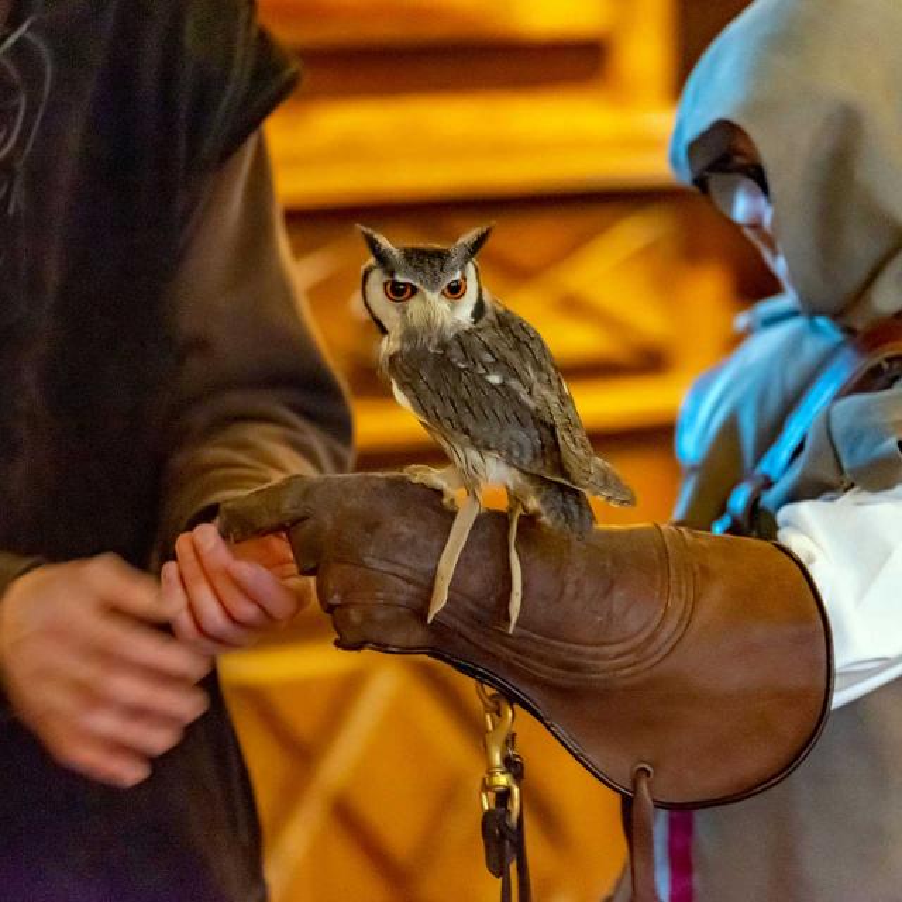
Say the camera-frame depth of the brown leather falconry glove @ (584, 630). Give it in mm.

953 millimetres

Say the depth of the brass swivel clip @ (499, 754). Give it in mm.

963 millimetres

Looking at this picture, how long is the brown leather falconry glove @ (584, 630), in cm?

36.2 centimetres

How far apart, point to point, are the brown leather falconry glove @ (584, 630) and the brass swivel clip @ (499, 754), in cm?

8.6 centimetres

